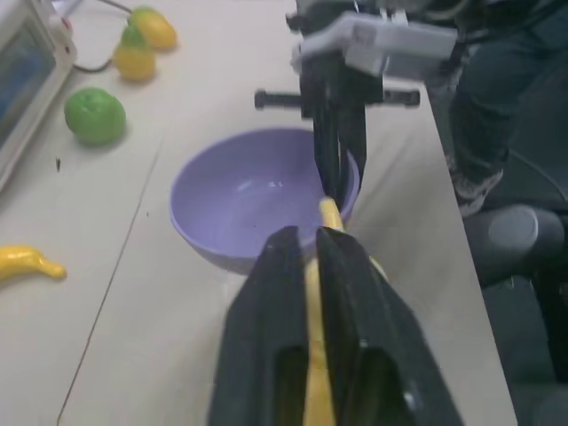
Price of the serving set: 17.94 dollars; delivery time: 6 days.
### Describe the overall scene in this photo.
A light-coloured tabletop holds a purple bowl, with a green object and several yellow, fruit-like items around it. Dark gripper fingers reach in from the bottom edge, and another dark robotic arm comes down from the top near the bowl. A person's leg and shoe seem to be visible in the dim area on the right.

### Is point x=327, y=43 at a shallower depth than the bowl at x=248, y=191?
yes

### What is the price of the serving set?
17.94 dollars

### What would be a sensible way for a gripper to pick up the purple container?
Pinch its rim gently and keep it level.

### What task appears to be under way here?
A robot seems to be picking up toy-like fruit, probably to put it in a bowl.

